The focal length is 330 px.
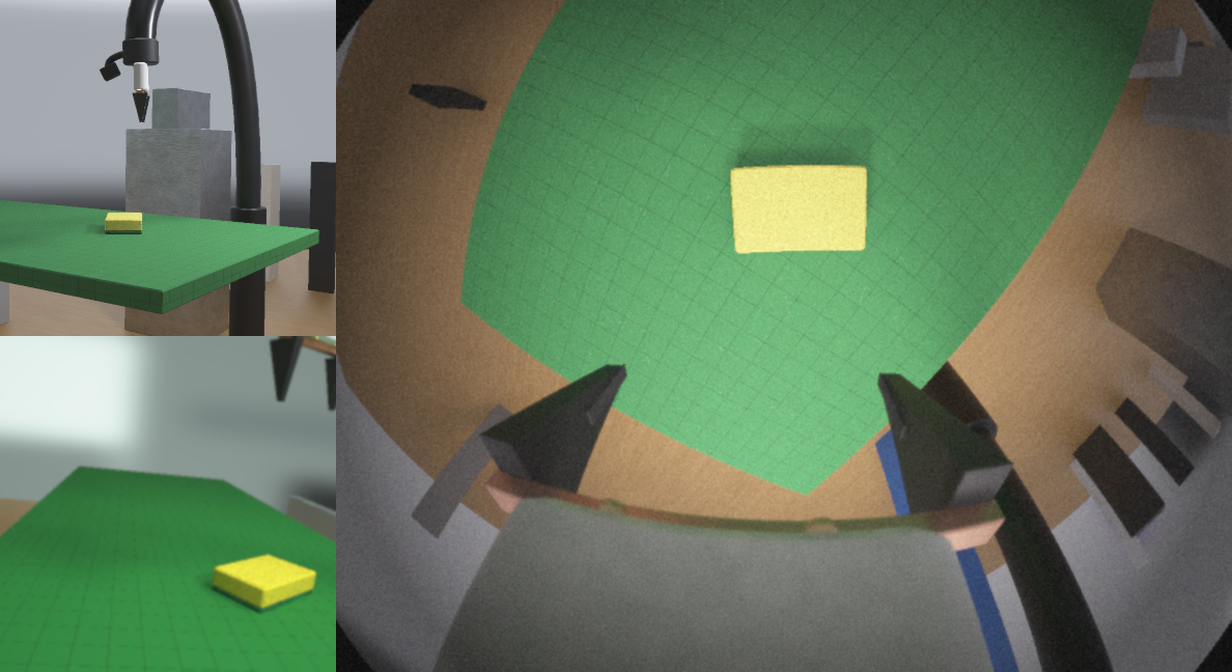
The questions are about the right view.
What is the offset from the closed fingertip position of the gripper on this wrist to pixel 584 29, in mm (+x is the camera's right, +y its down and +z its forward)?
(-190, -323, 80)

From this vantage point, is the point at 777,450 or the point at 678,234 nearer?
the point at 678,234

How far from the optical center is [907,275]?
0.316 metres

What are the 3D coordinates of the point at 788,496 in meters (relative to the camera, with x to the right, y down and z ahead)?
(0.029, 0.942, 1.784)

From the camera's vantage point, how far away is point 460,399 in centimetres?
148.6

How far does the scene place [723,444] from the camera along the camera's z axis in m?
0.414

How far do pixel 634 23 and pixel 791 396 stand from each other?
0.443 m

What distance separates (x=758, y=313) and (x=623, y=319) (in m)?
0.149

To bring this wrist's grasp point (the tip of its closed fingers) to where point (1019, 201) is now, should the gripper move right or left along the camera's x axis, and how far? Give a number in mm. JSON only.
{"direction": "right", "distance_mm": 270}

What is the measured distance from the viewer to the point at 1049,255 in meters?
1.152

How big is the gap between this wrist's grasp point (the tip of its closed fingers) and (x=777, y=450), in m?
0.347

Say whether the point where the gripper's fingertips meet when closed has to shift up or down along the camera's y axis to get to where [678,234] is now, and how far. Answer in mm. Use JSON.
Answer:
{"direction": "up", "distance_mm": 109}

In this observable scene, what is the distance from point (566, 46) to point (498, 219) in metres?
0.210

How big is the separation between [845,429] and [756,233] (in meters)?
0.268

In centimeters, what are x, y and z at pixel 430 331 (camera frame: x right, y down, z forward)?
(-228.2, -3.2, 124.6)

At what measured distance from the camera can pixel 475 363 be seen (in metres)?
1.353

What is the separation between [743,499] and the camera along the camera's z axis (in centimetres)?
179.3

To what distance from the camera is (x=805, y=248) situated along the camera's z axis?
0.274 meters

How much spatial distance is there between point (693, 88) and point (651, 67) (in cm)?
5.2

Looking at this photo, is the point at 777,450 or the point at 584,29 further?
the point at 777,450

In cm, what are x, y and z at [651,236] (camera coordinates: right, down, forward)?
(-12.8, -9.7, 29.2)

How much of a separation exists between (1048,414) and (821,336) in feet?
7.027

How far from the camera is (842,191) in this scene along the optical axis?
0.828 feet

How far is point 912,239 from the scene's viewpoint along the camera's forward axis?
0.299 m
